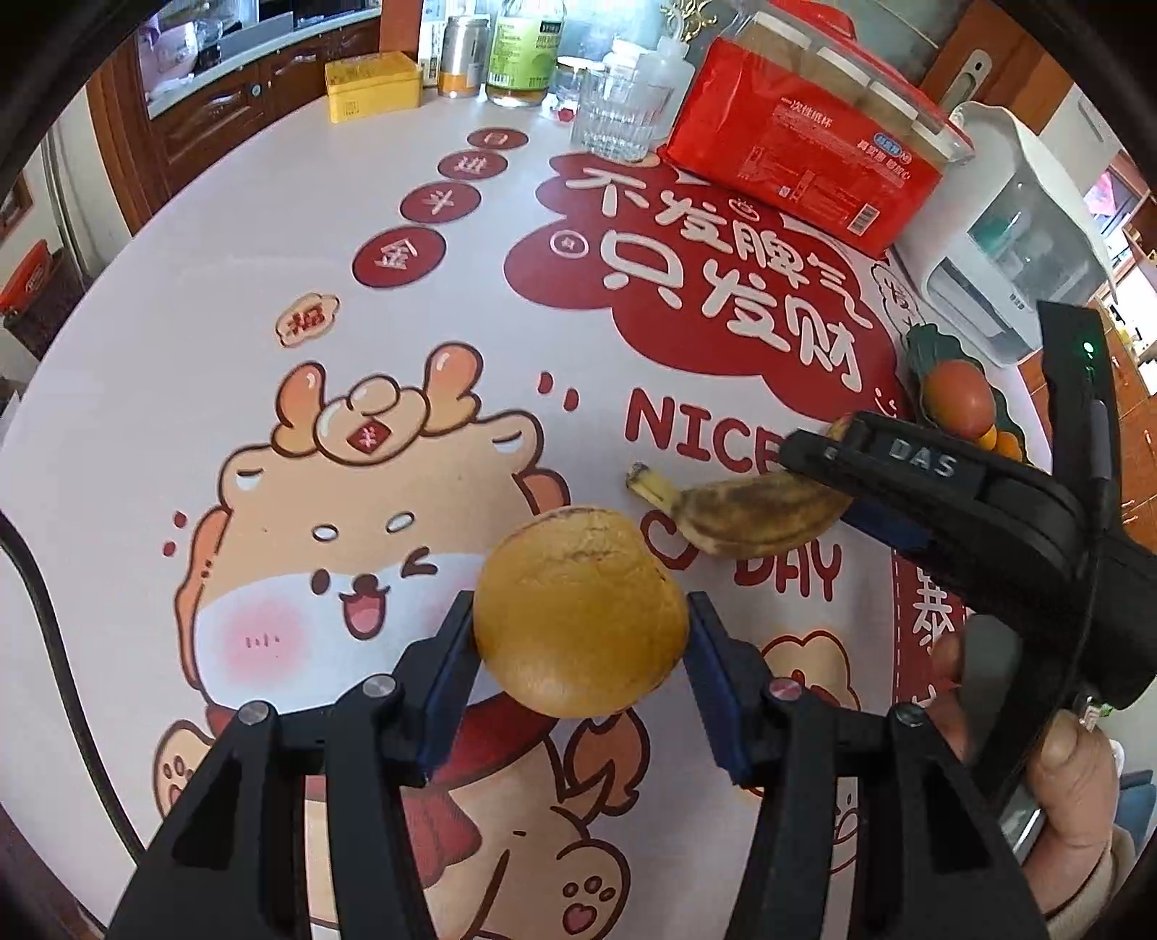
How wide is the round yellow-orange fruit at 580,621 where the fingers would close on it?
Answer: 4.5 cm
